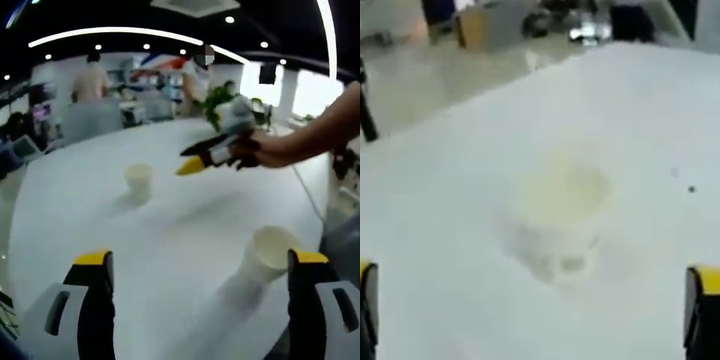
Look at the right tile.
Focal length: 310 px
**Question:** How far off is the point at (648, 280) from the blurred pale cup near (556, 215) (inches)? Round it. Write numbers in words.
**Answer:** Four inches

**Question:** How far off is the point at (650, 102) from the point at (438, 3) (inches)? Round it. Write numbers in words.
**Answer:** Two hundred thirteen inches

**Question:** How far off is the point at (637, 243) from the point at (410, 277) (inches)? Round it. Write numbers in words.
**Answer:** Eight inches

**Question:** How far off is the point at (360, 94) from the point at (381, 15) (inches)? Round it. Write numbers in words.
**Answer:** Two hundred eight inches

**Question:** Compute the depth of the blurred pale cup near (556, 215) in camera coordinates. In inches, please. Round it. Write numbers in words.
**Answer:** Eight inches

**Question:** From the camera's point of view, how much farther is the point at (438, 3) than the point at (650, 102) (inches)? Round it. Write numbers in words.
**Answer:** One hundred sixty-one inches

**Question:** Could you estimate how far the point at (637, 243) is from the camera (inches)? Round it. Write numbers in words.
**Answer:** Eleven inches

